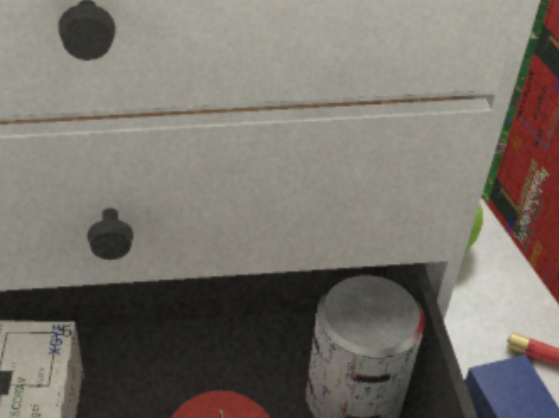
The photo places the surface at (387, 21) at a depth of 47.7 centimeters.
Between the surface at (53, 140) and the battery at (539, 349), the one that lies farther from the camera is the battery at (539, 349).
The camera sees the can at (363, 354) at a depth of 60.2 centimeters.
The camera sees the box at (22, 413) at a depth of 59.4 centimeters.
The surface at (326, 396) is at a depth of 65.2 centimeters.
